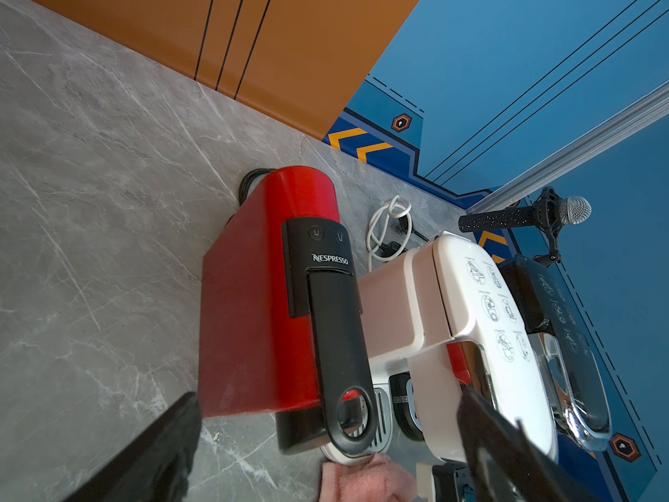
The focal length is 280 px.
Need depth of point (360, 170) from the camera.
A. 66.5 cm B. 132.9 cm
A
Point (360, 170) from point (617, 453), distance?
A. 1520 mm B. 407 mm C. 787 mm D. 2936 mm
C
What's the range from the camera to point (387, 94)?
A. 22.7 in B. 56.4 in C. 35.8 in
A
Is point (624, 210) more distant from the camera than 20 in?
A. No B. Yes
B
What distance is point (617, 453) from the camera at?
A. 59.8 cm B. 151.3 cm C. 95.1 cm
A
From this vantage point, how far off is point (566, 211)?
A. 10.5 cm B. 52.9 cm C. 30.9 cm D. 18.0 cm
B
